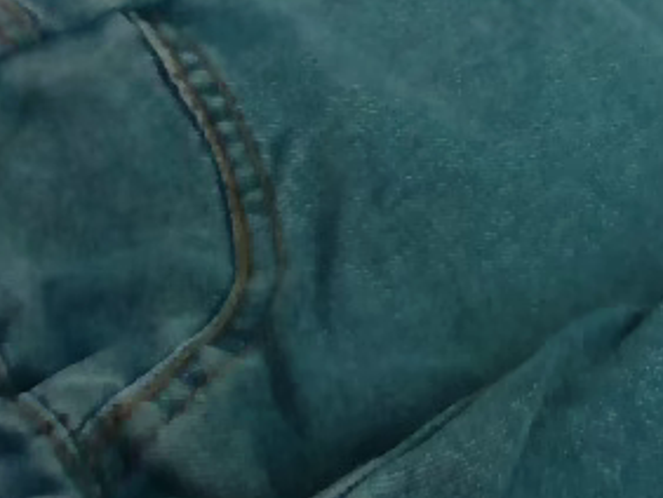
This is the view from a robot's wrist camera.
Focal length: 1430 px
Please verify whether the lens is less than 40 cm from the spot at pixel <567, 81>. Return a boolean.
True
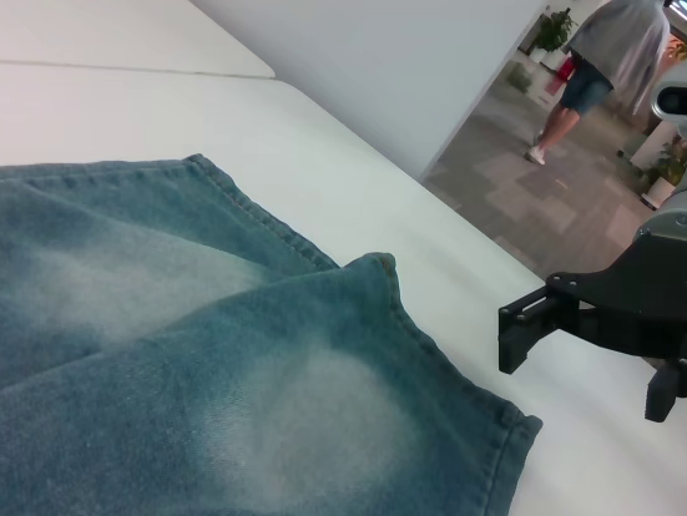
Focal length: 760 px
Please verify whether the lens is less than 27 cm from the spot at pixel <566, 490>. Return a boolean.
False
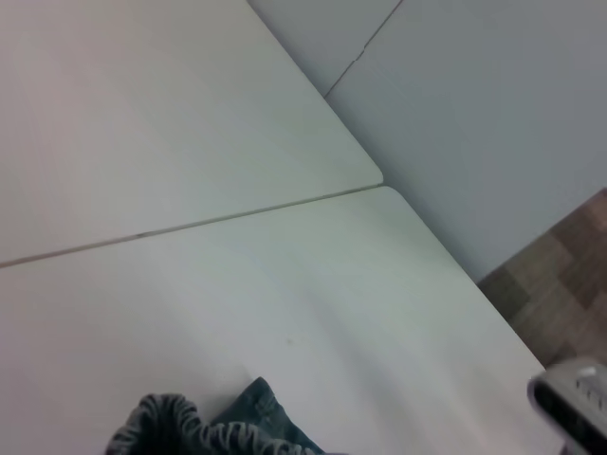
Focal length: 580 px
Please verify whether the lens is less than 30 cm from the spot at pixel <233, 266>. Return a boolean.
False
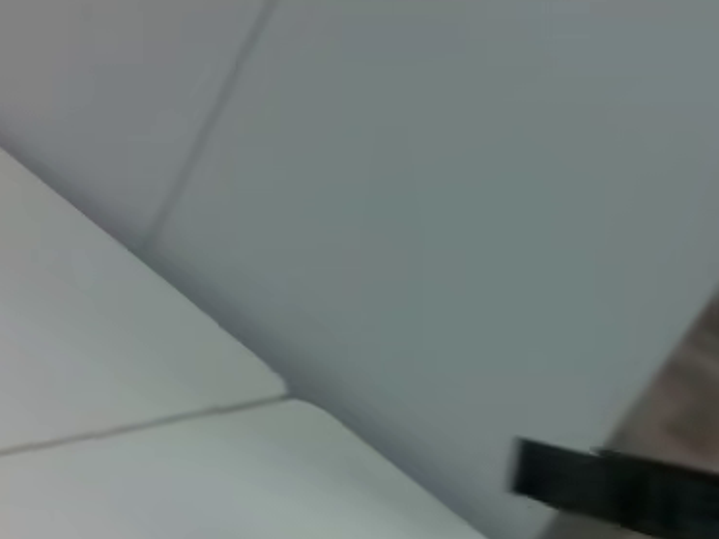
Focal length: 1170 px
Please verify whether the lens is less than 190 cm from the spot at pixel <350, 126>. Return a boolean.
True
